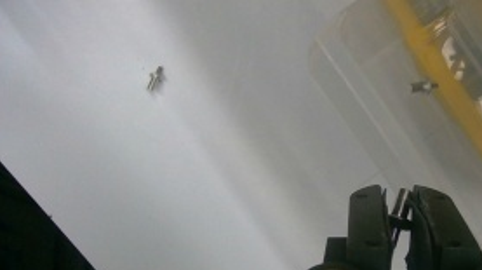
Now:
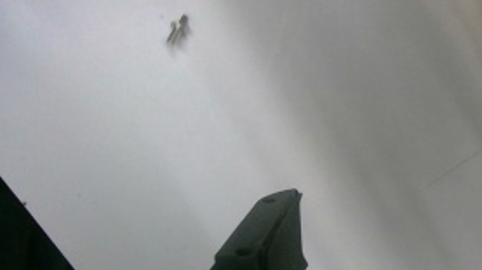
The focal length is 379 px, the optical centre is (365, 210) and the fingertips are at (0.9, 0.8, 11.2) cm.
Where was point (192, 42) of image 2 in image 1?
[167, 87]
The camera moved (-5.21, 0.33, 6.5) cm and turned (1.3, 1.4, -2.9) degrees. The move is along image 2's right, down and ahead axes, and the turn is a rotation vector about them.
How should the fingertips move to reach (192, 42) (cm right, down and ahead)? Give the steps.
In image 1: (167, 87)
Lens distortion: small
Without the rotation = (167, 87) rotated by (-1.3, -1.4, 2.9) degrees = (163, 85)
Disparity in y = 85 - 42 = 43 px
Pixels from centre = 85 - 210 = -125 px
Depth = (focal length * move down - pixels from centre * move ahead) / disparity = (379 * 0.33 - (-125) * 6.5) / 43 = (125.07 - (-812.5)) / 43 = 937.57 / 43 = 21.8 cm
Right of the camera ≈ -10.1 cm
Down from the camera ≈ -9.7 cm
Offset = (right, down, depth) - fingertips = (-10.1, -9.7, 21.8) - (0.9, 0.8, 11.2) = (-11.0, -10.5, 10.6) cm
If I closed now, would that point be between the fingertips? no
